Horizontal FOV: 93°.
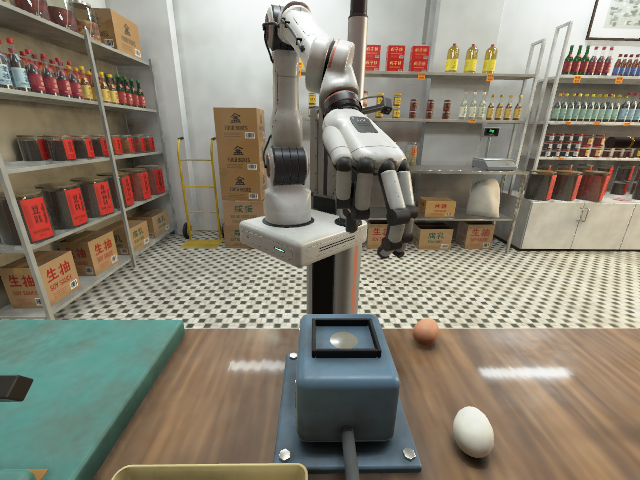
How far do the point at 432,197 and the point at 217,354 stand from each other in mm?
3275

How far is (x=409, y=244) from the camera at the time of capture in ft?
11.579

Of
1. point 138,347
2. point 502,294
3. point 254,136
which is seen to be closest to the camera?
point 138,347

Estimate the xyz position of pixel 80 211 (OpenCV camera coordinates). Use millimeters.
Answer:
(-1726, -205, 2175)

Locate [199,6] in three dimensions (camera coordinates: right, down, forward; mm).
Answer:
(-1230, -2384, 3081)

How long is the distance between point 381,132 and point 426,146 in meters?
3.359

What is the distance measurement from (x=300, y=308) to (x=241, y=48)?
2.817 metres

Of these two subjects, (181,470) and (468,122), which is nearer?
(181,470)

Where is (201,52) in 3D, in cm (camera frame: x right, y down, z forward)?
(-126.3, -199.9, 321.7)

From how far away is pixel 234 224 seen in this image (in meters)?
3.223

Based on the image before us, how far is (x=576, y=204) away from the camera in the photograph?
3162 mm

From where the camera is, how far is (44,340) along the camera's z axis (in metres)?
0.499

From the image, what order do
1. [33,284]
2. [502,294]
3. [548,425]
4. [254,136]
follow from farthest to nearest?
1. [254,136]
2. [502,294]
3. [33,284]
4. [548,425]

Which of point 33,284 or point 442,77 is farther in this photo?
point 442,77

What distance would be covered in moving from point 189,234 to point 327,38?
3.407m

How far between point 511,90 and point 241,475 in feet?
14.033

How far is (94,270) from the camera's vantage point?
2.411 m

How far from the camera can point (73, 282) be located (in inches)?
86.42

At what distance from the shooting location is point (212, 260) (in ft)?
9.873

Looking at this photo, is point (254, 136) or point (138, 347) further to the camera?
point (254, 136)

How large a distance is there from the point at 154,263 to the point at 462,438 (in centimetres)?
311.7

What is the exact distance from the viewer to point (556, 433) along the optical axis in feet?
1.291

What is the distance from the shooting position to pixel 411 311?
2.196 meters
